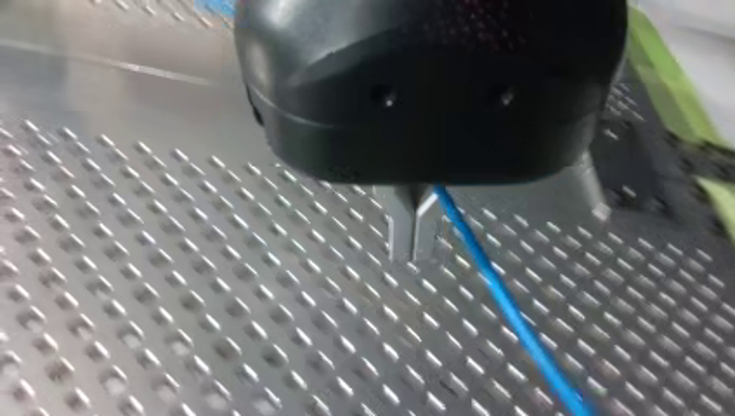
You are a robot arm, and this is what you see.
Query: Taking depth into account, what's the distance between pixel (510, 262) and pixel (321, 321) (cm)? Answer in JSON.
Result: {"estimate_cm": 11.4}
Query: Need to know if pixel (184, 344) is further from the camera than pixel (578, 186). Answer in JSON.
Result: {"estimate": false}
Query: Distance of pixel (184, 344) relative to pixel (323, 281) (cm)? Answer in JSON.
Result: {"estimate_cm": 6.9}
